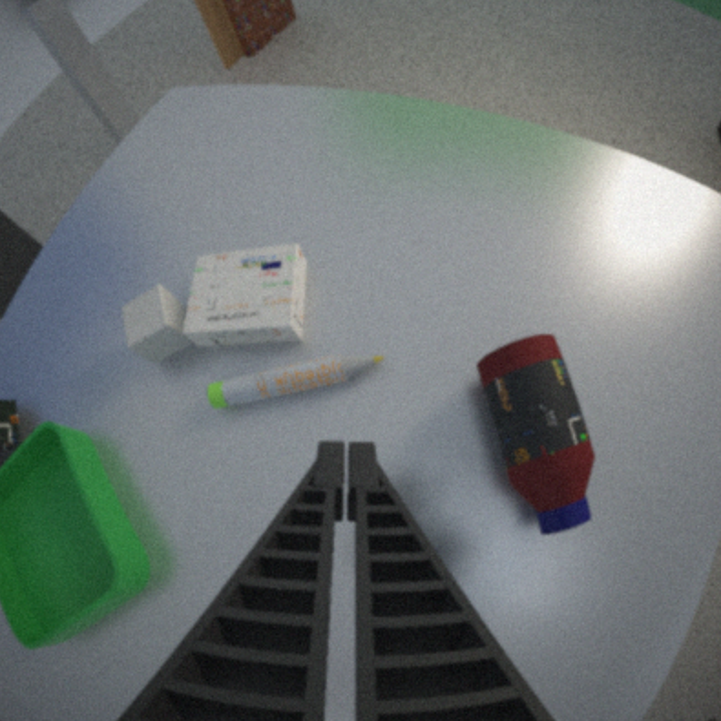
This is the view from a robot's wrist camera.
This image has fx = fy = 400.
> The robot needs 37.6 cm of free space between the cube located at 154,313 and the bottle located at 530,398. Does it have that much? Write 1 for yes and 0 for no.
0
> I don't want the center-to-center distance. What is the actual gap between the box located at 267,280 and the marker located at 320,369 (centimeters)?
about 2.0 cm
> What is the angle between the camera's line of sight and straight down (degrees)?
about 20°
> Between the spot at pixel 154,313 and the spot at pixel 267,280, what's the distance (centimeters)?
about 8.6 cm
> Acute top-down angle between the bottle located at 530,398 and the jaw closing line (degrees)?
about 78°
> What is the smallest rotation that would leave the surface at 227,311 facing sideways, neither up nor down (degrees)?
about 90°
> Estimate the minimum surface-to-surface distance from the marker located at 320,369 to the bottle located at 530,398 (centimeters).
about 5.8 cm
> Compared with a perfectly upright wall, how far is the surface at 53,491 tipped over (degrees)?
about 90°
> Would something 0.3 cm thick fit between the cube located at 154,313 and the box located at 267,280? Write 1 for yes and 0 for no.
1
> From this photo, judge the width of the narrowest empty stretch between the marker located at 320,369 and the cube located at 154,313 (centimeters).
about 4.3 cm
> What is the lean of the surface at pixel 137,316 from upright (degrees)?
about 90°
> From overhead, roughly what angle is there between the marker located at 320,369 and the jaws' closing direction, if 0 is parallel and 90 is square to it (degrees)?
about 12°
